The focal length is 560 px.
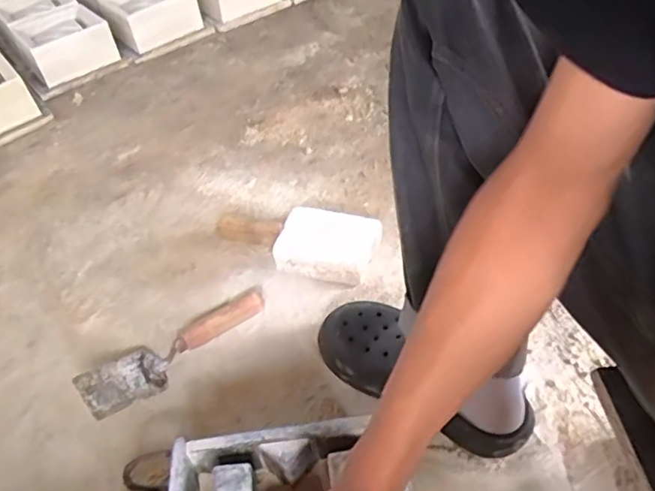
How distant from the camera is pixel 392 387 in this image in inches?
15.45

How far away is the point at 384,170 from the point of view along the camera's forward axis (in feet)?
3.45

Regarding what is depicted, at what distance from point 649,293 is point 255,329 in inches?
20.75

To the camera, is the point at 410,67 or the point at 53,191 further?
the point at 53,191

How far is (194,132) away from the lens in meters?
1.18

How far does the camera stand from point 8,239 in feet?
3.26

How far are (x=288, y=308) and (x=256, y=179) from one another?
12.60 inches

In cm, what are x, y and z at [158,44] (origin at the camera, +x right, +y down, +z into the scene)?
(-44.9, -53.2, 146.4)

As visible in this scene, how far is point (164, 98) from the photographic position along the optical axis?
1.31 meters

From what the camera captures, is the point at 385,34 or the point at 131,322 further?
the point at 385,34

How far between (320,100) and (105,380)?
0.80 meters

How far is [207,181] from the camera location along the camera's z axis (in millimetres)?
1051

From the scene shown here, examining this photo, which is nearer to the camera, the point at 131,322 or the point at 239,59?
the point at 131,322

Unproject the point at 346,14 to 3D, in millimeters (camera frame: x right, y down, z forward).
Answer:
(55, -674, 1636)

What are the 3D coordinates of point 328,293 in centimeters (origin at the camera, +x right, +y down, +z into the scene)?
(0.1, 7.1, 82.9)

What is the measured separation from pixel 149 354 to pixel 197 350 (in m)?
0.07

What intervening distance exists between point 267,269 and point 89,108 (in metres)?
0.73

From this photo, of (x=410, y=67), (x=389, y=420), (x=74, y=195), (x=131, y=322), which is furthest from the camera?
(x=74, y=195)

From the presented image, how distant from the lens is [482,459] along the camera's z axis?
2.143 feet

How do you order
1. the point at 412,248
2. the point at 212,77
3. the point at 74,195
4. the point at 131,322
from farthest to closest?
the point at 212,77
the point at 74,195
the point at 131,322
the point at 412,248

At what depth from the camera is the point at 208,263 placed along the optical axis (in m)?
0.89

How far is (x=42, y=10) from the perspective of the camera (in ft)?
4.93

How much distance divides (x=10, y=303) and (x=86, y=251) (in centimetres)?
14.4
